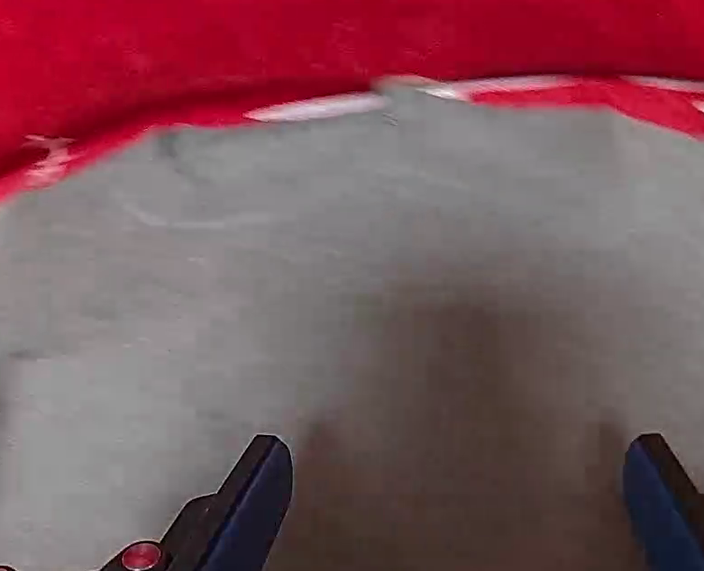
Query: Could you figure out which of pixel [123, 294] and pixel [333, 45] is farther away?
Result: pixel [333, 45]
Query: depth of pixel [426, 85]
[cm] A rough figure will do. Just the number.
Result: 27
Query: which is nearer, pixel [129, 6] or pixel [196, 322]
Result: pixel [196, 322]
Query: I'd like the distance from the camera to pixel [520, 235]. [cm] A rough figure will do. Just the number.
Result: 19
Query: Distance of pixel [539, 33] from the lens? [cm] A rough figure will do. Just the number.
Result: 24
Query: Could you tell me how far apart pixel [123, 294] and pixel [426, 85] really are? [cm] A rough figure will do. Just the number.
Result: 18
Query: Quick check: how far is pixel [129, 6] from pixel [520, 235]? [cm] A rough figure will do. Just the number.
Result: 22
